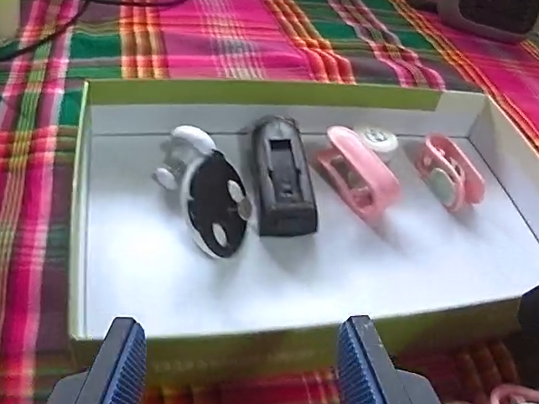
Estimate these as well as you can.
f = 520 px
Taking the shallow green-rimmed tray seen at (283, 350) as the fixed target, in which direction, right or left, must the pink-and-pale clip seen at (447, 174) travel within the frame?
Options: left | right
left
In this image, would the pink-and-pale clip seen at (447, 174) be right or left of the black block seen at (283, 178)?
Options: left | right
right
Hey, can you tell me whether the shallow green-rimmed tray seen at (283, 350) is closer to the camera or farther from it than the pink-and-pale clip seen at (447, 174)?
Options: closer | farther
closer
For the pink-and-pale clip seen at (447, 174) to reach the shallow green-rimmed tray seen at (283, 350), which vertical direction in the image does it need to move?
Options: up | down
down
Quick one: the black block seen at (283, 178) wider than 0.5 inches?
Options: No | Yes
Yes
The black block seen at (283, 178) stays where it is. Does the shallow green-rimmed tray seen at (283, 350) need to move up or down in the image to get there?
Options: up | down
up
